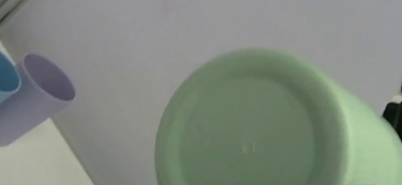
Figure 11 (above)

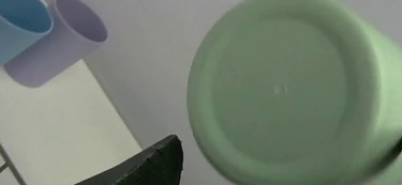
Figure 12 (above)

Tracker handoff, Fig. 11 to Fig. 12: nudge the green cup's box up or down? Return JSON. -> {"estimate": "up"}
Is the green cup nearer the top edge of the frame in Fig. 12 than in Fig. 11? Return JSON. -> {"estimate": "yes"}
